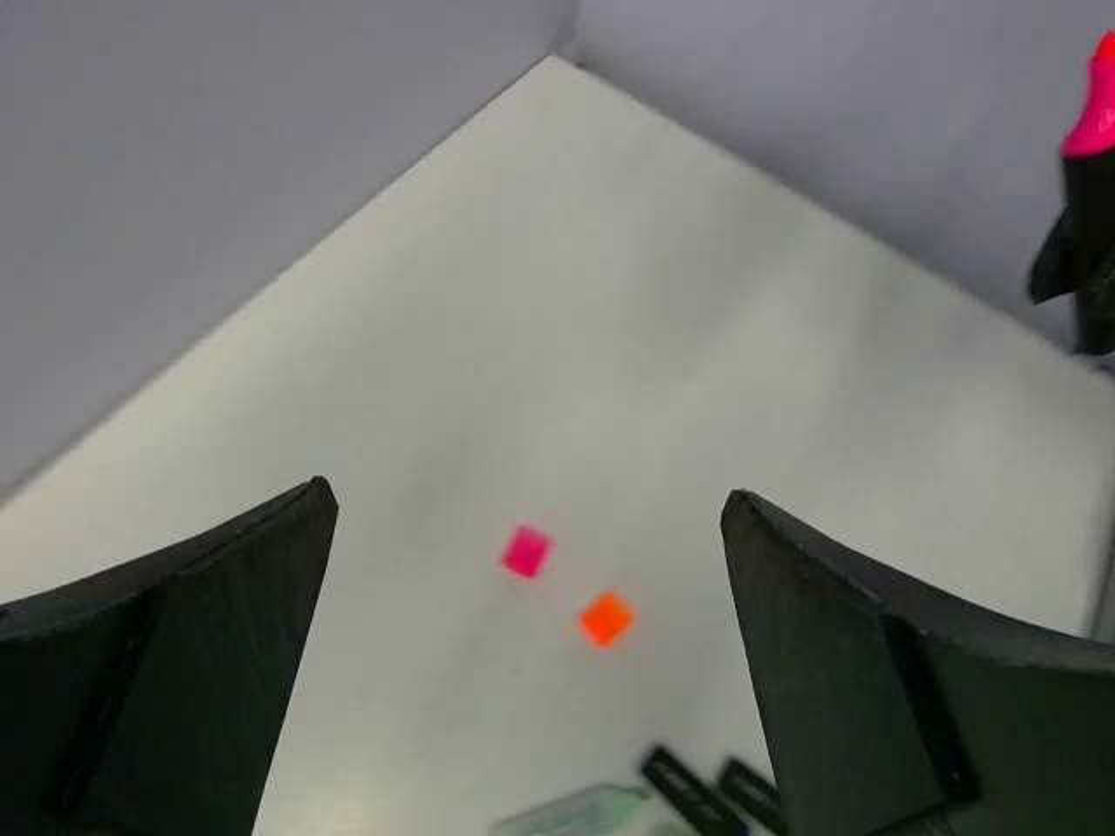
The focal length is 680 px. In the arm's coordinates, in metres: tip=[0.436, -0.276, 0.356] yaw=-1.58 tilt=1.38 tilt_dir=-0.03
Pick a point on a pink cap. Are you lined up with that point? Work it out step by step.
Pink cap: at (1086, 140)
Spot straight below the gripper: (489, 695)
Offset right in the image ~ 0.152 m
Offset up in the image ~ 0.107 m
Image right, in the arm's axes = (cos(yaw), sin(yaw)) = (cos(-1.58), sin(-1.58)) = (-0.009, -1.000)
Image up, in the arm's axes = (-sin(yaw), cos(yaw)) = (1.000, -0.009)
Move = offset right * image right + offset up * image up = 0.152 * (-0.009, -1.000) + 0.107 * (1.000, -0.009) = (0.106, -0.153) m
Goal = tip + move = (0.436, -0.276) + (0.106, -0.153) = (0.542, -0.429) m
Distance to move = sqrt(0.106**2 + (-0.153)**2) = 0.186 m
Lined up (within 0.02 m)? 0.186 >= 0.02, so no
